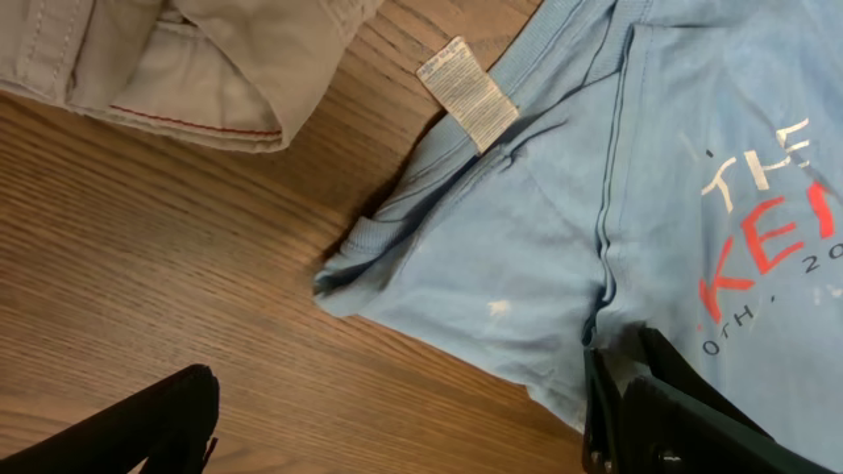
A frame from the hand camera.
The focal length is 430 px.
How far past the fingertips, in the pointing direction, is the fabric @ (x=646, y=212)?
[1] 333 mm
[2] 155 mm
[3] 227 mm

2

what sideways move puts the gripper in line with the fabric @ (x=646, y=212)?
[1] left: 128 mm
[2] right: 128 mm

2

